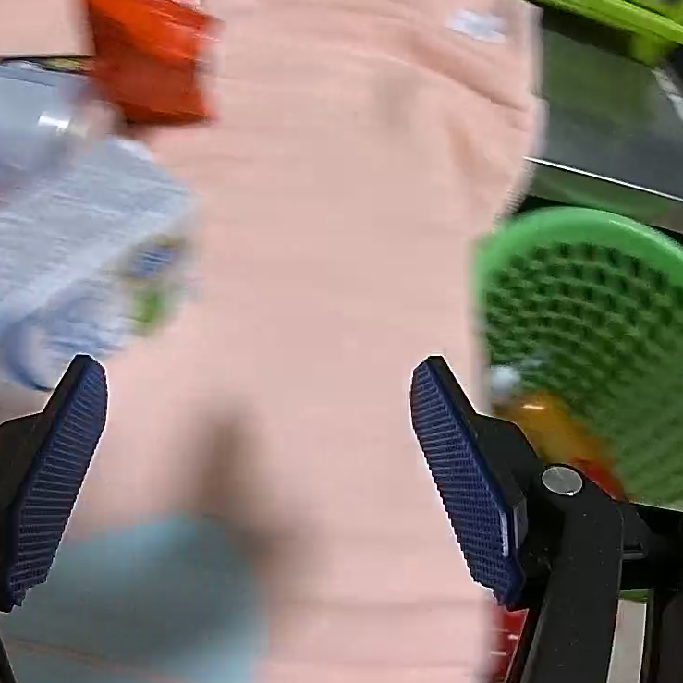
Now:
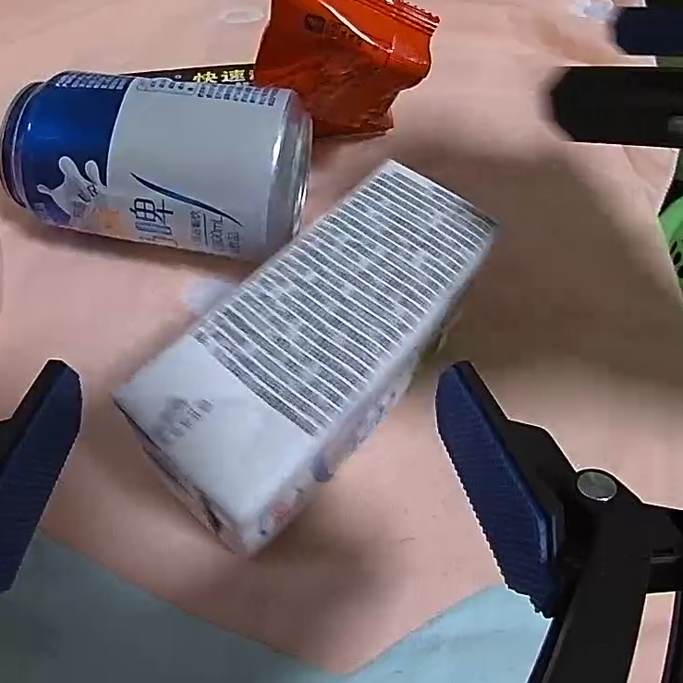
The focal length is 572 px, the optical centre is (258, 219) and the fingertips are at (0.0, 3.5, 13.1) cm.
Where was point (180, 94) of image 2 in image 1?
out of view
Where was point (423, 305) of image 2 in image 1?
[79, 245]
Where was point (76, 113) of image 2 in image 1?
out of view
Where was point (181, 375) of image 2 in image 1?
out of view
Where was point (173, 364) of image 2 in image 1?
out of view
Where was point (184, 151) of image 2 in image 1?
out of view
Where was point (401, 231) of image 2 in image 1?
[94, 190]
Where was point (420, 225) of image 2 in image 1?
[110, 187]
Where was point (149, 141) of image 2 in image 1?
out of view
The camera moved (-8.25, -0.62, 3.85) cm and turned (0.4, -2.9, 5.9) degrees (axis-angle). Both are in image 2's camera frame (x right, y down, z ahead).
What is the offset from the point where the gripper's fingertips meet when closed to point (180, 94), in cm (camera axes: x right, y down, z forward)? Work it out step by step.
Same point in image 1: out of view, so can't triangulate
Estimated depth ≈ 19.2 cm
Right of the camera = (x - centre x) × depth / focal length = (180 - 258) × 19.2 / 572 = -2.6 cm
Down from the camera = (y - centre y) × depth / focal length = (94 - 219) × 19.2 / 572 = -4.2 cm
From the fingertips = (right, down, depth) - fingertips = (-2.6, -4.2, 19.2) - (0.0, 3.5, 13.1) = (-2.6, -7.7, 6.1) cm
Between the fingers? no
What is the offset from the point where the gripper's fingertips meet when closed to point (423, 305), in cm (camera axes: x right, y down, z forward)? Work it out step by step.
Same point in image 1: (79, 245)
Lens distortion: small
With the camera's turn undone = (79, 245) rotated by (-0.4, 2.9, -5.9) degrees = (114, 265)
Shift in x = 114 - 423 = -309 px
Pixels from centre = 114 - 258 = -144 px
Depth = (focal length × move right - pixels from centre × move ahead) / shift = (572 × (-8.25) - (-144) × 3.85) / (-309) = (-4719 - (-554.4)) / (-309) = -4164.6 / (-309) = 13.5 cm
Right of the camera = (x - centre x) × depth / focal length = (423 - 258) × 13.5 / 572 = 3.9 cm
Down from the camera = (y - centre y) × depth / focal length = (305 - 219) × 13.5 / 572 = 2.0 cm
From the fingertips = (right, down, depth) - fingertips = (3.9, 2.0, 13.5) - (0.0, 3.5, 13.1) = (3.9, -1.5, 0.4) cm
Between the fingers? maybe
